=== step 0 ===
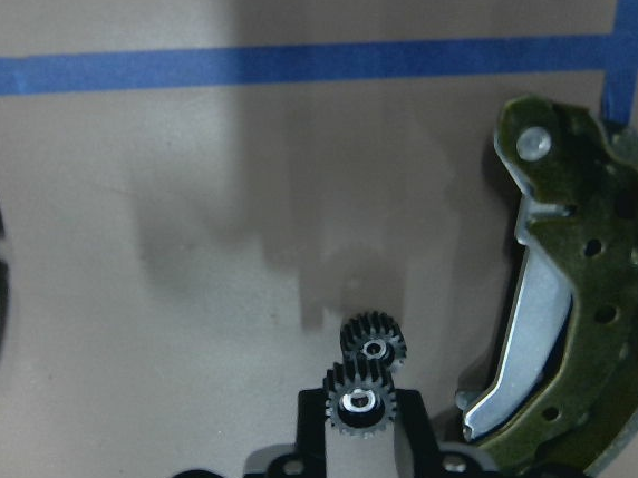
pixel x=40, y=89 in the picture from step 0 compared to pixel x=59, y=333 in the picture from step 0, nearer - Pixel x=40, y=89 in the picture from step 0.
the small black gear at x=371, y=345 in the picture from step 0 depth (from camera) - 17.5 cm.
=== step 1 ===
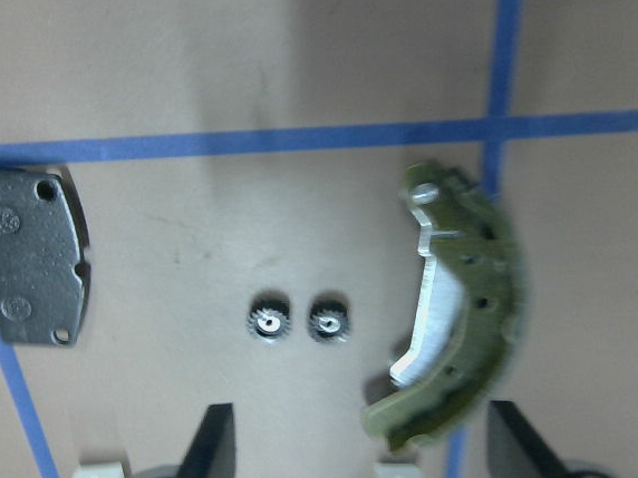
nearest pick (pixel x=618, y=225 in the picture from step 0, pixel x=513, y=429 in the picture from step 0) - Pixel x=618, y=225 in the picture from step 0.
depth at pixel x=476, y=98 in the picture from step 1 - 22.1 cm.
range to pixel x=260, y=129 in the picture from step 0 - 15.0 cm.
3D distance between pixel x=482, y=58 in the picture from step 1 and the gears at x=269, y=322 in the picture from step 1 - 15.8 cm.
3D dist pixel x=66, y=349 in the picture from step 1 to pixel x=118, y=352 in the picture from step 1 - 2.6 cm.
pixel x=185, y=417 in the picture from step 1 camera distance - 28.9 cm.
